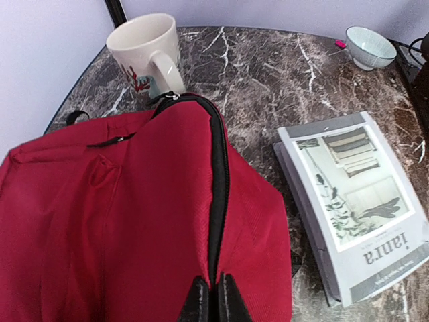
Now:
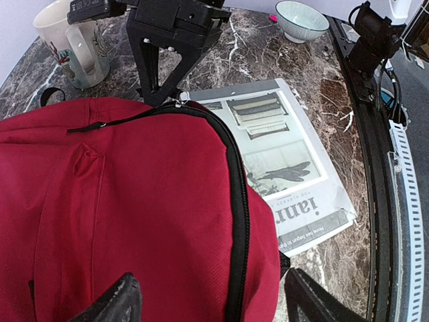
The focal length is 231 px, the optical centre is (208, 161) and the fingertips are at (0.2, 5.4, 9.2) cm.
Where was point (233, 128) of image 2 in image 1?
[330, 165]
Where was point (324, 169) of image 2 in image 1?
[411, 203]
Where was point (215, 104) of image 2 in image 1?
[312, 141]
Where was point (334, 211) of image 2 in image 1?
[420, 244]
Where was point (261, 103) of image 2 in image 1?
[353, 139]
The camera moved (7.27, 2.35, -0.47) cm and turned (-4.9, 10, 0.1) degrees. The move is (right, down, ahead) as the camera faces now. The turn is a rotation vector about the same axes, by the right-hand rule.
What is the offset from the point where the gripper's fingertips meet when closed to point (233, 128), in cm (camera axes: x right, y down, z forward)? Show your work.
Same point in image 1: (330, 165)
Lens distortion: too large to triangulate
Depth ≈ 27.4 cm
Right of the camera = (x − centre x) × depth ÷ focal length = (233 − 208) × 27.4 ÷ 231 = 3.0 cm
Down from the camera = (y − centre y) × depth ÷ focal length = (128 − 161) × 27.4 ÷ 231 = -3.9 cm
From the fingertips = (right, down, depth) − fingertips = (3.0, -3.9, 27.4) − (0.2, 5.4, 9.2) = (2.8, -9.3, 18.2) cm
Between the fingers? no
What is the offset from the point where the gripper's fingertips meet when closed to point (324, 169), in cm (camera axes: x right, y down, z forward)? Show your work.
Same point in image 1: (411, 203)
Lens distortion: too large to triangulate
Depth ≈ 25.4 cm
Right of the camera ≈ 13.9 cm
Down from the camera ≈ 0.9 cm
From the fingertips = (right, down, depth) − fingertips = (13.9, 0.9, 25.4) − (0.2, 5.4, 9.2) = (13.7, -4.5, 16.2) cm
Between the fingers? no
